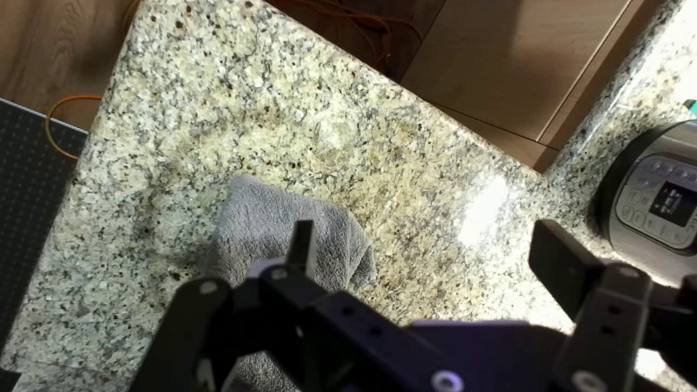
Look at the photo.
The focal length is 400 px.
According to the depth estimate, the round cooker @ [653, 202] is 53 centimetres from the camera.
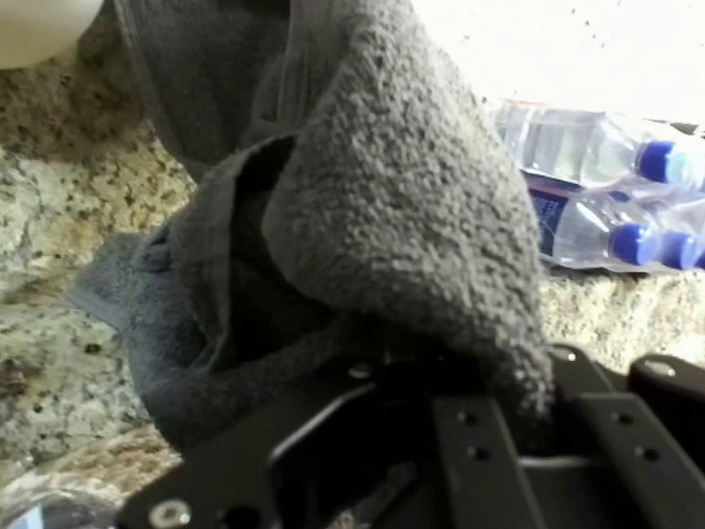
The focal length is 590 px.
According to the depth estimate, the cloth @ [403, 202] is 12 centimetres from the camera.
